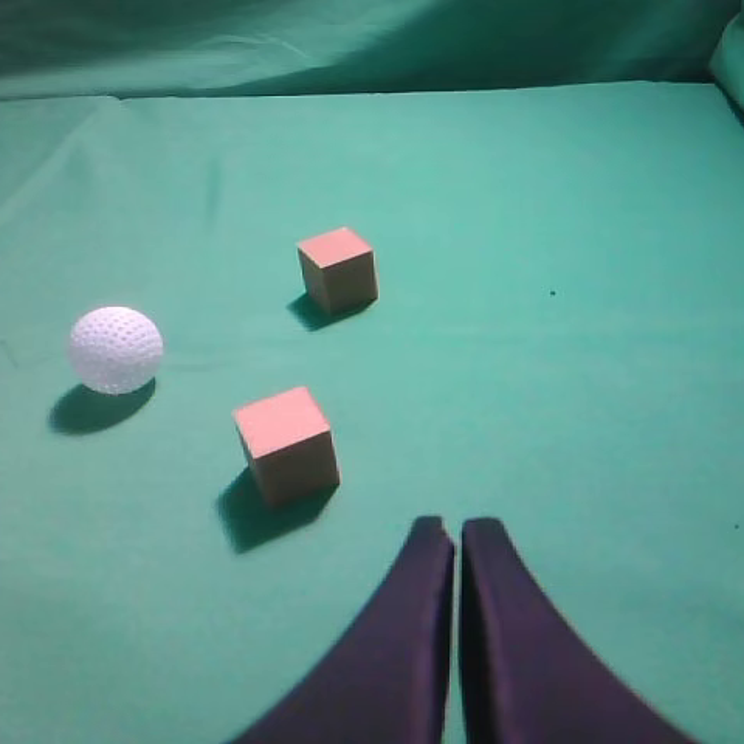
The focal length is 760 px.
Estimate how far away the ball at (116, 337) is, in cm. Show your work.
Actual span ≈ 3.9 cm
Edge pixels: (116, 307), (116, 394)
Apparent span = 394 - 307 = 87 px
Depth = focal length · actual span / apparent span = 760 · 3.9 / 87 = 34.1 cm
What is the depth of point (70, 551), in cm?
29.1
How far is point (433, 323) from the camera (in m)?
0.410
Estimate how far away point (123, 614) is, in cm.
26.9
